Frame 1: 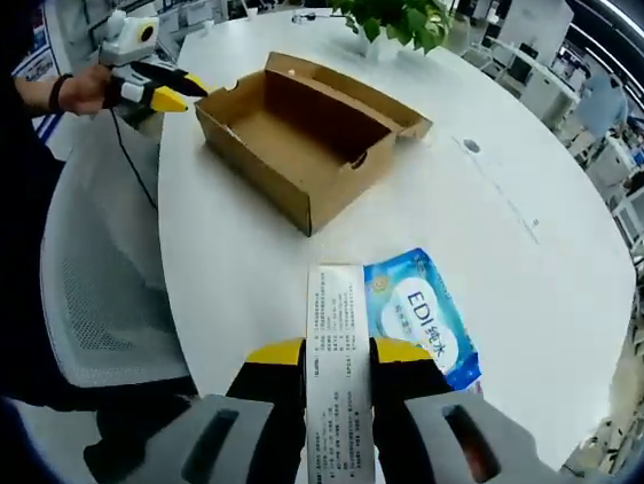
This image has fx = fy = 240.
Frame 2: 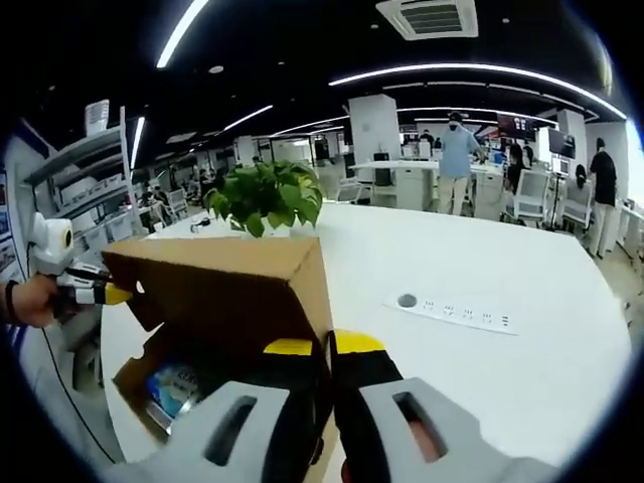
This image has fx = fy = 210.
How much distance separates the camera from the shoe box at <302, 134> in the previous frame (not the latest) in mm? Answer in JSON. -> {"estimate_mm": 389}
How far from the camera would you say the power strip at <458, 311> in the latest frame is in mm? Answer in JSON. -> {"estimate_mm": 321}
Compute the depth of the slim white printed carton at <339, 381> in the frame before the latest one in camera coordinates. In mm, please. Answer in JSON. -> {"estimate_mm": 88}
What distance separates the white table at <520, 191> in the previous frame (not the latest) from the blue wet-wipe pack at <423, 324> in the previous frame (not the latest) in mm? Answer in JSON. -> {"estimate_mm": 378}
